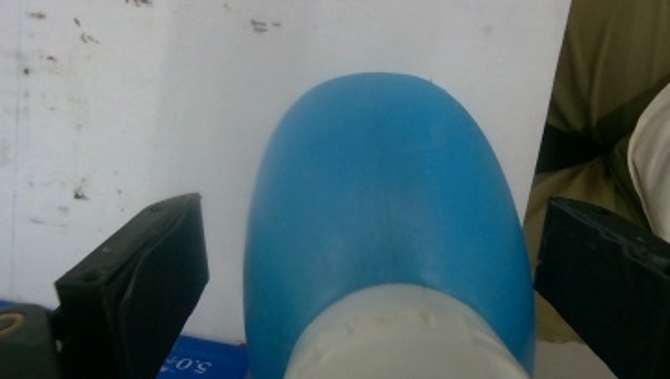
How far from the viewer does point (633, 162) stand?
0.34 m

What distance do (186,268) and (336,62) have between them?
0.16 metres

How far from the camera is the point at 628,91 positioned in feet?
1.12

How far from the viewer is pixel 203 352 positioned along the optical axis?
0.23 m

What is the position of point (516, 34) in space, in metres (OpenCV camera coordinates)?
(0.099, -0.084, 0.219)

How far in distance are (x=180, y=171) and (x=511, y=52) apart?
0.649ft

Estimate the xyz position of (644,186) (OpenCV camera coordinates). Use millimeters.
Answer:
(254, -2, 331)

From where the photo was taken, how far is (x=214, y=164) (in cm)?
23.3

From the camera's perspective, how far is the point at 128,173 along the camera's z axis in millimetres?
235

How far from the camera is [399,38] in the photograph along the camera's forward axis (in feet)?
0.72

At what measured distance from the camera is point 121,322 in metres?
0.07

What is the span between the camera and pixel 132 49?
22.6 centimetres

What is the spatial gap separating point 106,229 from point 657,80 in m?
0.42

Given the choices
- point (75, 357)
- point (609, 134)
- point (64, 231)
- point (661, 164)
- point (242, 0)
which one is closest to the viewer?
point (75, 357)

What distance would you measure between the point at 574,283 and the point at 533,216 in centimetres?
31.1

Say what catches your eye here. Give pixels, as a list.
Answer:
- blue plastic bottle (386, 214)

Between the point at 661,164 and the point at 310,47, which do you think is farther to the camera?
the point at 661,164

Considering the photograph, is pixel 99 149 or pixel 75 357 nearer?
pixel 75 357
